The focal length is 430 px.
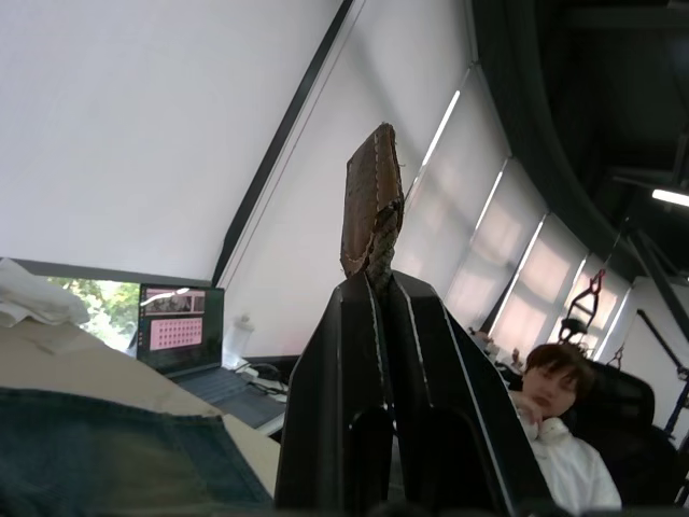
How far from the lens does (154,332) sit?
3.147 ft

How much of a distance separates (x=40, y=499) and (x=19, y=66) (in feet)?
2.351

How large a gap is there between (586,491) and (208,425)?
115.4cm

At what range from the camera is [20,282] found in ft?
1.983

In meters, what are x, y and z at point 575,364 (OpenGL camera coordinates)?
(0.702, -0.323, -1.289)

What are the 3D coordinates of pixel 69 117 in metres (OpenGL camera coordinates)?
(-0.539, 0.275, -0.817)

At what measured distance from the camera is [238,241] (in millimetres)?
1438

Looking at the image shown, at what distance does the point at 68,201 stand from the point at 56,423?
60.1 centimetres

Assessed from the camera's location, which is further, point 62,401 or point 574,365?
point 574,365

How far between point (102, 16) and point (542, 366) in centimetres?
143.4

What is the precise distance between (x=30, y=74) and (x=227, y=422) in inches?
26.99

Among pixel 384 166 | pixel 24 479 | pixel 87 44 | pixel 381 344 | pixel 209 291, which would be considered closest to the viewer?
pixel 381 344

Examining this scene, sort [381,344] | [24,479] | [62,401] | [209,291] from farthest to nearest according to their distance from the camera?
[209,291] > [62,401] > [24,479] > [381,344]

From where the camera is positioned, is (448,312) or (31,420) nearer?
(448,312)

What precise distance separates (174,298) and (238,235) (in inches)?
17.22

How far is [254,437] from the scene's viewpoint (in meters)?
0.625

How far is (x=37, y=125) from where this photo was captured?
77.0 centimetres

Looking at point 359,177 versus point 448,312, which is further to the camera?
point 359,177

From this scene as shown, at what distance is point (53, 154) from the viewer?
0.815 metres

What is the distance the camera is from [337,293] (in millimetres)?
84

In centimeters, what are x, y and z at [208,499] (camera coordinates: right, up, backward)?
(-14.2, -24.7, -43.3)

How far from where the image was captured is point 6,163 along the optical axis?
743 mm

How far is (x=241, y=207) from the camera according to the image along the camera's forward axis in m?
1.407
